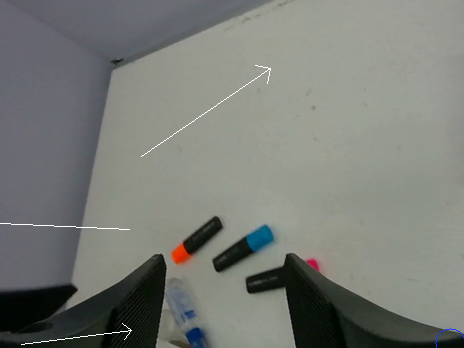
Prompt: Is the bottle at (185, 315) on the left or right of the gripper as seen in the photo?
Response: Left

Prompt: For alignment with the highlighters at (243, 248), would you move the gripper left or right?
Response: Right

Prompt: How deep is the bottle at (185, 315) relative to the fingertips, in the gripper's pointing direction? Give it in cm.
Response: Around 12.7 centimeters

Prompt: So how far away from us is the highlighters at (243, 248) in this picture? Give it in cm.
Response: Around 47.8 centimeters

